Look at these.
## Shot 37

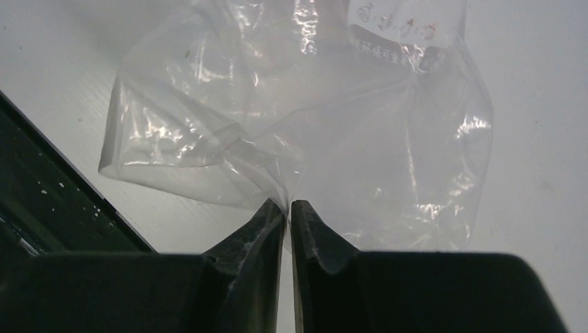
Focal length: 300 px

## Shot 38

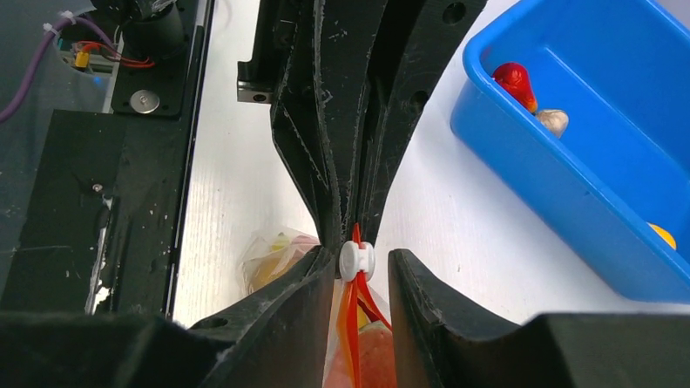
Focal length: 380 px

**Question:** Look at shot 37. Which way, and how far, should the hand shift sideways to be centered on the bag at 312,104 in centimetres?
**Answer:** right by 2.1 cm

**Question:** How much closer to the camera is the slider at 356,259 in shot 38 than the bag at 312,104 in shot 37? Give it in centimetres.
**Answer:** 12.8 cm

